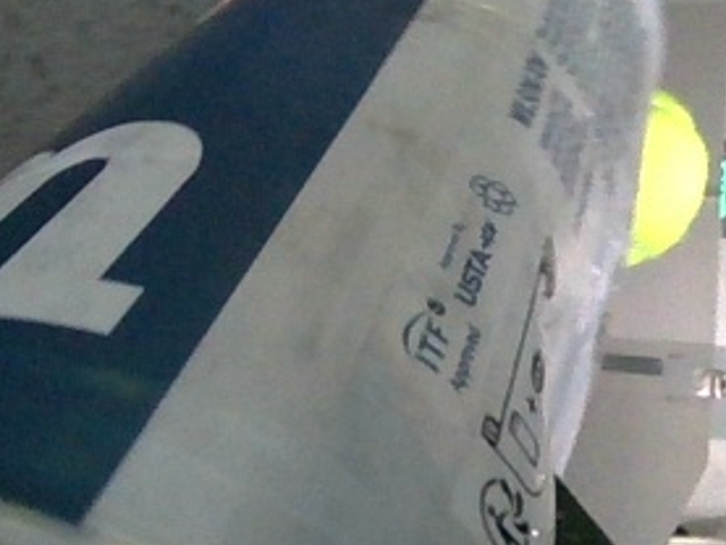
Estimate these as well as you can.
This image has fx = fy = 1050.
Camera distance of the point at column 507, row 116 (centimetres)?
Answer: ~10.7 cm
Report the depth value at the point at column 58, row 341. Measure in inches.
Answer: ~2.7 in
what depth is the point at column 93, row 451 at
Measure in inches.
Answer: ~2.4 in
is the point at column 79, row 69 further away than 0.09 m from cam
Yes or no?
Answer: yes
